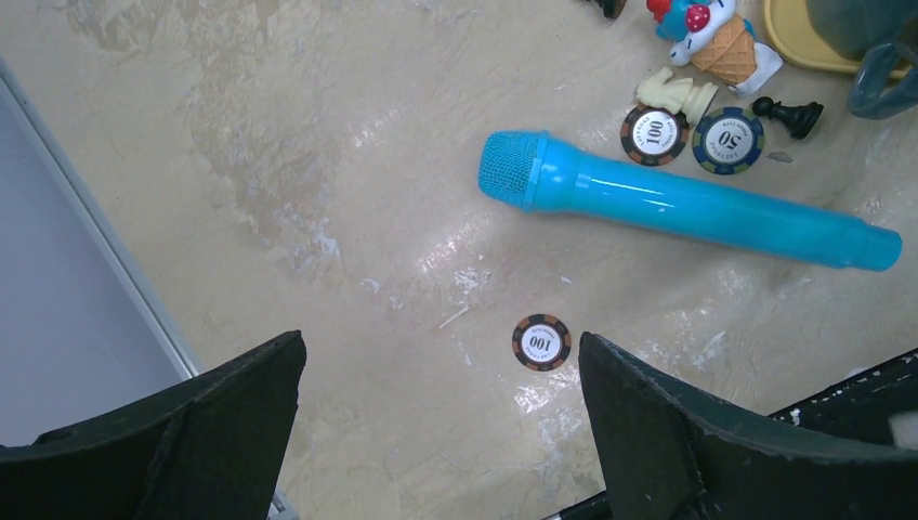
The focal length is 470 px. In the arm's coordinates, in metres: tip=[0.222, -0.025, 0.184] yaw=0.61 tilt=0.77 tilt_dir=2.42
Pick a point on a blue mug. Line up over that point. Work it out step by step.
Blue mug: at (868, 27)
Where the gripper would land: (509, 274)
Offset right in the image ≈ 0.186 m
Offset up in the image ≈ 0.137 m
Image right, in the arm's axes = (cos(yaw), sin(yaw)) = (cos(0.61), sin(0.61)) = (0.820, 0.573)
Image up, in the arm's axes = (-sin(yaw), cos(yaw)) = (-0.573, 0.820)
Move = offset right × image right + offset up × image up = 0.186 × (0.820, 0.573) + 0.137 × (-0.573, 0.820) = (0.074, 0.219) m
New position = tip + move = (0.222, -0.025) + (0.074, 0.219) = (0.296, 0.194) m
Length of the move = √(0.074² + 0.219²) = 0.231 m
Lined up already (within 0.02 m)? 0.231 ≥ 0.02, so no
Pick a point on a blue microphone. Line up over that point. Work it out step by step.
Blue microphone: at (540, 173)
Where the gripper would land: (509, 274)
Offset right in the image ≈ 0.022 m
Offset up in the image ≈ 0.063 m
Image right, in the arm's axes = (cos(yaw), sin(yaw)) = (cos(0.61), sin(0.61)) = (0.820, 0.573)
Image up, in the arm's axes = (-sin(yaw), cos(yaw)) = (-0.573, 0.820)
Move = offset right × image right + offset up × image up = 0.022 × (0.820, 0.573) + 0.063 × (-0.573, 0.820) = (-0.018, 0.064) m
New position = tip + move = (0.222, -0.025) + (-0.018, 0.064) = (0.204, 0.039) m
Length of the move = √((-0.018)² + 0.064²) = 0.066 m
Lined up already (within 0.02 m)? 0.066 ≥ 0.02, so no
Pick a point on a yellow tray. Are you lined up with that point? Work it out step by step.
Yellow tray: at (798, 42)
Where the gripper would land: (509, 274)
Offset right in the image ≈ 0.165 m
Offset up in the image ≈ 0.140 m
Image right, in the arm's axes = (cos(yaw), sin(yaw)) = (cos(0.61), sin(0.61)) = (0.820, 0.573)
Image up, in the arm's axes = (-sin(yaw), cos(yaw)) = (-0.573, 0.820)
Move = offset right × image right + offset up × image up = 0.165 × (0.820, 0.573) + 0.140 × (-0.573, 0.820) = (0.055, 0.209) m
New position = tip + move = (0.222, -0.025) + (0.055, 0.209) = (0.277, 0.184) m
Length of the move = √(0.055² + 0.209²) = 0.216 m
Lined up (within 0.02 m)? 0.216 ≥ 0.02, so no
